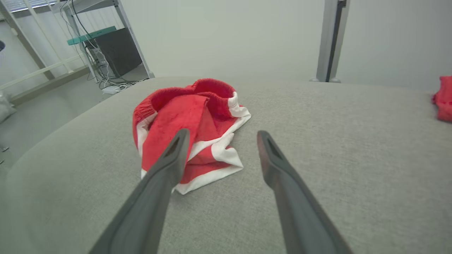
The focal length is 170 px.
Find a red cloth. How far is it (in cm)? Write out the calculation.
Location: (200, 108)
Endpoints: (181, 88), (205, 184)
Size in pixels = √((205 - 181)² + (184 - 88)²) = 99 px
Real size ≈ 13.5 cm
Depth = focal length · real size / size in pixels = 170 · 13.5 / 99 = 23.2 cm
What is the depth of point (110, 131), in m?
0.352
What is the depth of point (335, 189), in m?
0.172
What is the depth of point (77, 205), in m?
0.233
